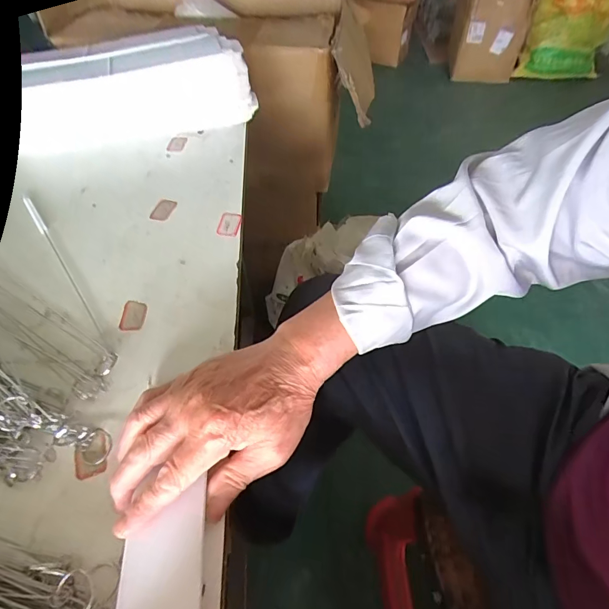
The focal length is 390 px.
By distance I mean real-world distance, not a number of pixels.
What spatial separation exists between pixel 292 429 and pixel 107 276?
0.263 m

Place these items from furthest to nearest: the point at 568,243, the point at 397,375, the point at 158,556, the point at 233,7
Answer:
1. the point at 233,7
2. the point at 397,375
3. the point at 568,243
4. the point at 158,556

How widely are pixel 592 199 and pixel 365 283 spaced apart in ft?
0.503

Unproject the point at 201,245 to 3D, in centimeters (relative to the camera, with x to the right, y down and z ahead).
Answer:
(-11.5, -6.6, 44.0)

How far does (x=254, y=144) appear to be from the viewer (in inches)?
30.80

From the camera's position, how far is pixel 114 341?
365 mm

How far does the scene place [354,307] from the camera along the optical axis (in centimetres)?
30.2

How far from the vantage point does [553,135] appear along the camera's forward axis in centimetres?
27.0

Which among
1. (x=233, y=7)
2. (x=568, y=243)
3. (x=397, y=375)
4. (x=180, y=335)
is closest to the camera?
(x=568, y=243)

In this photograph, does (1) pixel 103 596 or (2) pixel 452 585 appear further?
(2) pixel 452 585

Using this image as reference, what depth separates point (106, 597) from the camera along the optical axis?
0.816ft

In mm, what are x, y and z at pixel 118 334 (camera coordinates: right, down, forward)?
(-175, 28, 370)

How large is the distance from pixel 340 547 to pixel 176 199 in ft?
2.433

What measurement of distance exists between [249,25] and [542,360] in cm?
77.5

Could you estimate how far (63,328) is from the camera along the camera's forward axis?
37.2 cm

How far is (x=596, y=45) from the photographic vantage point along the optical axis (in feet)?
5.747

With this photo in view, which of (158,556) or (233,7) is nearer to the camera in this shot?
(158,556)

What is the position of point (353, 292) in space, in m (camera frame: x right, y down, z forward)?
(0.038, -0.009, 0.309)

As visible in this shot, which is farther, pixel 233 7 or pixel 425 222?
pixel 233 7

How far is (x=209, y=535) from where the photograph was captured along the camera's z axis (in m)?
0.267

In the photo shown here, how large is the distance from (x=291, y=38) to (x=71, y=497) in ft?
2.663

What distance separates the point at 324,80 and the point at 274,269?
1.658 feet

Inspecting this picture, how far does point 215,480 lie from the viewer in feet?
0.898
